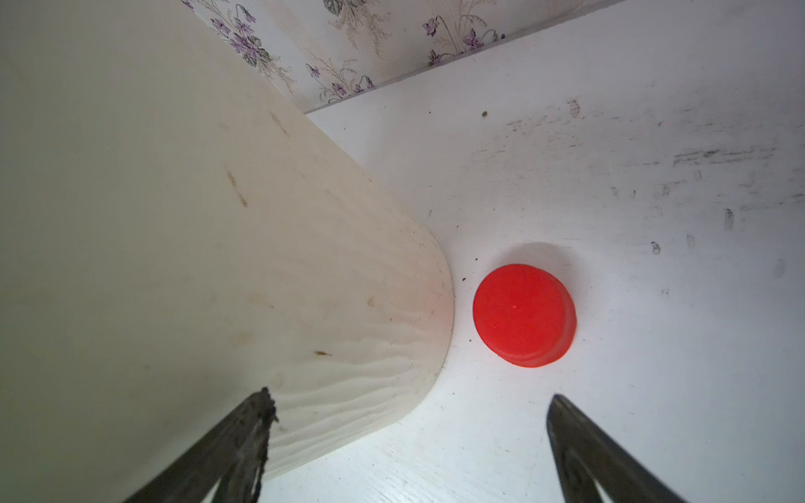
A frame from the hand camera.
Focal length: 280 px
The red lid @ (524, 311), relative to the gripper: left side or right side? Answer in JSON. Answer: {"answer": "right"}
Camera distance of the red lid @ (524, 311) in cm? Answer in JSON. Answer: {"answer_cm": 20}
